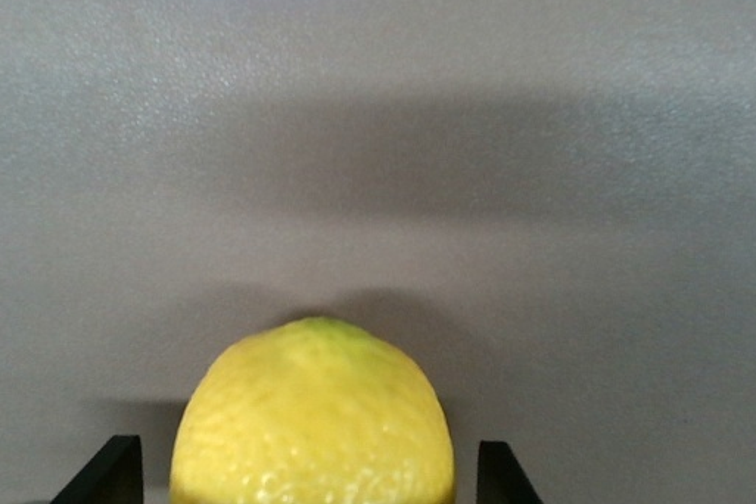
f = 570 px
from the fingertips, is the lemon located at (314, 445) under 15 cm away Yes
